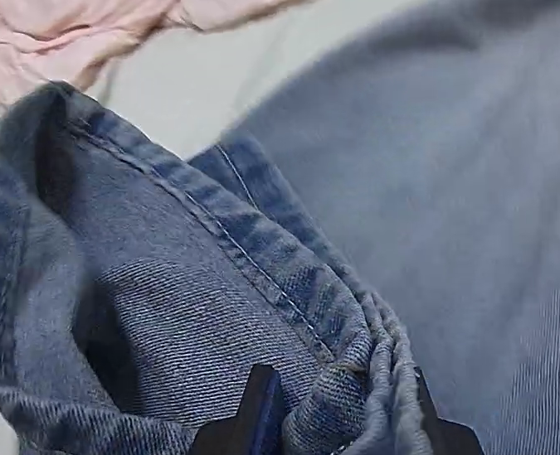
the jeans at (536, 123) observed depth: 7 in
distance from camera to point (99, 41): 22 in
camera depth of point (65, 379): 5 in
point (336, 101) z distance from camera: 10 in
